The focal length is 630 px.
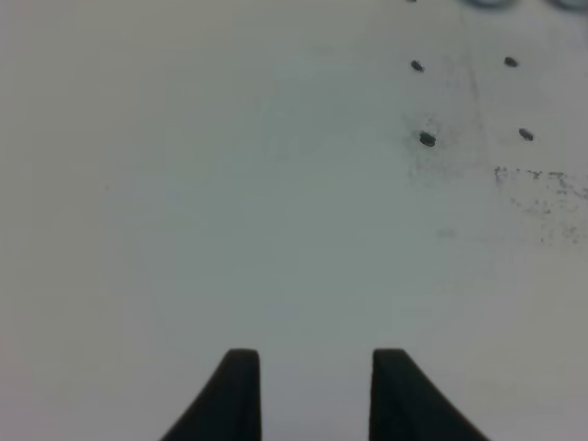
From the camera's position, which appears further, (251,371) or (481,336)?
(481,336)

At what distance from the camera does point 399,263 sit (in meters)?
0.400

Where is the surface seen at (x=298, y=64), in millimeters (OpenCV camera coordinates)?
(4, -119, 479)

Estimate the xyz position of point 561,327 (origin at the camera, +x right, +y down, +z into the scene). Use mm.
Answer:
(164, 66, 388)

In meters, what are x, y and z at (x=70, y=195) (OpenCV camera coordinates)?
(-0.140, -0.016, 0.401)

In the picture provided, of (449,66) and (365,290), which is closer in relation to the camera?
(365,290)

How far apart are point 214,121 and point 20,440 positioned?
0.231m

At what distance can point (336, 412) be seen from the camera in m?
0.347

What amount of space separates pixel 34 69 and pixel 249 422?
41.2 cm

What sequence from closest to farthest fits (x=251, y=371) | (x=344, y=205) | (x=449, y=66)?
(x=251, y=371) → (x=344, y=205) → (x=449, y=66)

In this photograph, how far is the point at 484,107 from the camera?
476 mm

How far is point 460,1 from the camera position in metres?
0.535

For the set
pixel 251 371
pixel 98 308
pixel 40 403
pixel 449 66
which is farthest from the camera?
pixel 449 66

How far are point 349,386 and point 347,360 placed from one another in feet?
0.049

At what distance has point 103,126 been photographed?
0.431 metres

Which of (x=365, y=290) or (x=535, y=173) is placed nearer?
(x=365, y=290)

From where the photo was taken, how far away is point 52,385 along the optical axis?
0.340 m

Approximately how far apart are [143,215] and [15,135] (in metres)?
0.105

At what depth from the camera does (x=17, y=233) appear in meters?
0.384

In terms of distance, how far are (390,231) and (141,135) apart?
0.179 metres

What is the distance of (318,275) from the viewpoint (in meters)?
0.389

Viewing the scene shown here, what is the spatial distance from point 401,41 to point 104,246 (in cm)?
28.1

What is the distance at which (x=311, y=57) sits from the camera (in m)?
0.484
